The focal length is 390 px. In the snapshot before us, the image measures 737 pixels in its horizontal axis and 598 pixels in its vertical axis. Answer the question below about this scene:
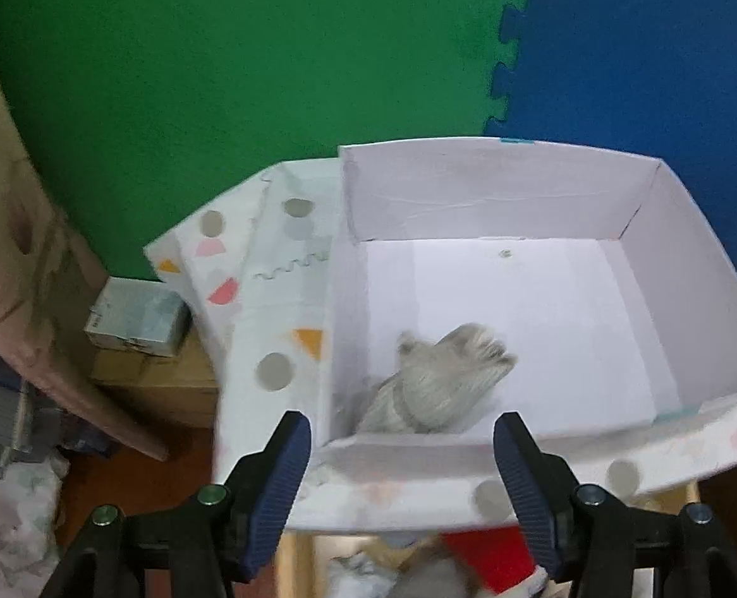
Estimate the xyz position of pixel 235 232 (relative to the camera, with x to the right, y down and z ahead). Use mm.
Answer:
(-150, -75, 416)

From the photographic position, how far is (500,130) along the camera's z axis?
439 mm

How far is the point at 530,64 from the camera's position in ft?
1.183

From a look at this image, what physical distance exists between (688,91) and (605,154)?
0.285 metres

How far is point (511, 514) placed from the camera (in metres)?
0.219

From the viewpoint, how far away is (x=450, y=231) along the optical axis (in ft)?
1.145

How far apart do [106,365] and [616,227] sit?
2.486 feet

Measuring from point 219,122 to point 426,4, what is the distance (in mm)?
275

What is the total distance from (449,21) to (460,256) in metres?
0.259

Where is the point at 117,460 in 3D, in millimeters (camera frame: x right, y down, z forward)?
(-561, 345, 670)

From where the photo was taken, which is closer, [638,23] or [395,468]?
[395,468]

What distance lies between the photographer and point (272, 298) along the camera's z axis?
0.330 meters

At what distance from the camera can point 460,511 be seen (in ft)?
0.738

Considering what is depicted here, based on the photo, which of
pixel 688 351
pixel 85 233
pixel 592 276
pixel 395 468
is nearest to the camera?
pixel 395 468

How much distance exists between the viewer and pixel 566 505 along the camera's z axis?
0.215ft

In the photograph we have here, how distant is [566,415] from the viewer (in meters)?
0.258

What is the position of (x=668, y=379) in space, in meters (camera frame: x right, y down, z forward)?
(0.265, 0.070, 0.264)

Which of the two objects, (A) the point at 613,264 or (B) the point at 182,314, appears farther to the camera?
(B) the point at 182,314

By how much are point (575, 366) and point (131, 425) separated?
0.642 metres

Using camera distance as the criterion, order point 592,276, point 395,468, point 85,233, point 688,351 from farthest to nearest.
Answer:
point 85,233
point 592,276
point 688,351
point 395,468

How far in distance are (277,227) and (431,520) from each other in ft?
0.956

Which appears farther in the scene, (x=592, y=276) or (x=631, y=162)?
(x=592, y=276)

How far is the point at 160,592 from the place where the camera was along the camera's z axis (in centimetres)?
51.2
